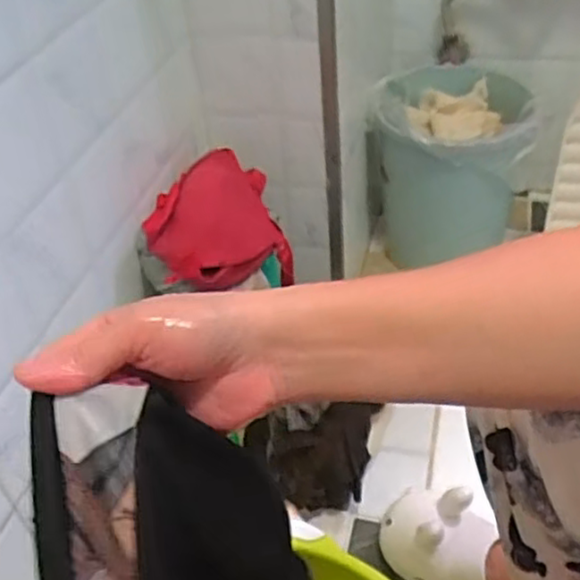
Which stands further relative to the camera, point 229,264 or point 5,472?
point 229,264

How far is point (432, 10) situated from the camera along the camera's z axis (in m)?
1.30

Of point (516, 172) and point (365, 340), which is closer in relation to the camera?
point (365, 340)

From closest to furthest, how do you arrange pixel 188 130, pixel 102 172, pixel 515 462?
pixel 515 462 < pixel 102 172 < pixel 188 130

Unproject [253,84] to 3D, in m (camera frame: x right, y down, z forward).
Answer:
(-0.045, -0.253, 0.851)

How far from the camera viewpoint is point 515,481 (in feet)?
1.46

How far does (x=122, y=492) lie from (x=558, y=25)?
107.3cm

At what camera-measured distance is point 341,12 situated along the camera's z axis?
40.04 inches

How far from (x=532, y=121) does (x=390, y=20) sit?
383 mm

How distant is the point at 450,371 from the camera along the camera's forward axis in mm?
336

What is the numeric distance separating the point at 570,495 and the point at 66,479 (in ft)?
0.95

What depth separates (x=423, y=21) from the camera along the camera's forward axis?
4.267 ft

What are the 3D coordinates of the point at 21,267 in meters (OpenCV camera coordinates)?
(-0.214, -0.018, 0.551)

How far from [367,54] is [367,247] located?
1.118ft

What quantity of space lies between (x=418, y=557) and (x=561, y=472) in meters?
0.38

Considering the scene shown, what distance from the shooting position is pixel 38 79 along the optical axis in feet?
1.81

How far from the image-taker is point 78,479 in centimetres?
30.0

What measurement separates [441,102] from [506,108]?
10.0 cm

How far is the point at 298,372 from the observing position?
33.6 cm

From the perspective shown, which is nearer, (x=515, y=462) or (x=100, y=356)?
(x=100, y=356)

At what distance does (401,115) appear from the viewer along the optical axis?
1.04m

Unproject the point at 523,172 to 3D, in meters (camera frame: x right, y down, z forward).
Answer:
(0.351, -0.178, 1.042)

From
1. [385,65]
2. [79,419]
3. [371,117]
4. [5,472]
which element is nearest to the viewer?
[79,419]
